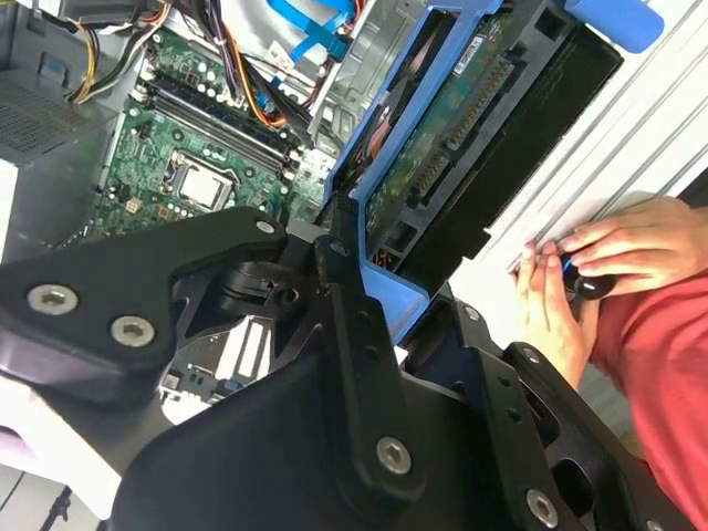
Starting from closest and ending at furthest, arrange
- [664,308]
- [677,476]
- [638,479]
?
1. [638,479]
2. [677,476]
3. [664,308]

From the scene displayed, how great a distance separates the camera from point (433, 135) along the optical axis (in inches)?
4.93

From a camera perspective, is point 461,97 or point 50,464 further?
point 461,97

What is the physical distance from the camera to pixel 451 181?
122mm

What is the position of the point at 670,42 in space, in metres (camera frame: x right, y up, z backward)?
(0.291, 0.201, -0.396)

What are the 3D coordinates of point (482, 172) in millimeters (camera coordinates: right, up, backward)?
(35, 24, -119)

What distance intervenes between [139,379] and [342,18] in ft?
1.054

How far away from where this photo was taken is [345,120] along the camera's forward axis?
16.67 inches

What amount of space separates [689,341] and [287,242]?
26.98 inches

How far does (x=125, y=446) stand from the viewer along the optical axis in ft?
0.212

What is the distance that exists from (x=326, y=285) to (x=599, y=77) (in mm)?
83

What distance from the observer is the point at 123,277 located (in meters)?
0.077

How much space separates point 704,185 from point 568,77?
546mm

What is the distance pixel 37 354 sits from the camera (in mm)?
62

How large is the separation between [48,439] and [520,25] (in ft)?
0.414

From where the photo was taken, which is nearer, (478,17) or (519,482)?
(519,482)

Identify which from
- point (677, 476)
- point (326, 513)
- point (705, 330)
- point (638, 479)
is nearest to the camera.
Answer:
point (326, 513)

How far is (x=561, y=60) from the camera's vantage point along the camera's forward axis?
0.342 feet

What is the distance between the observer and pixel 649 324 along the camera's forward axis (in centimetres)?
64.3

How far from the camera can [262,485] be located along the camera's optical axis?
0.062 meters

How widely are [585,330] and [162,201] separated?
1.637ft

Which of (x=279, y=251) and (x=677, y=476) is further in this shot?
(x=677, y=476)

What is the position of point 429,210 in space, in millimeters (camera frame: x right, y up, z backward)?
(22, 15, -126)
